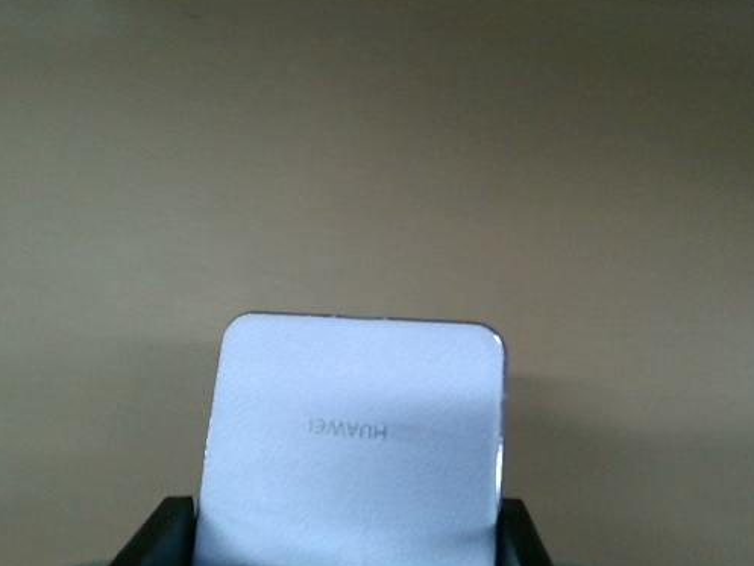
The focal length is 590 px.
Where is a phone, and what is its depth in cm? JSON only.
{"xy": [345, 556], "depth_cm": 14.0}
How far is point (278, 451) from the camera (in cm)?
14.9
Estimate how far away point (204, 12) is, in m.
0.28
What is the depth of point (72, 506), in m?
0.26
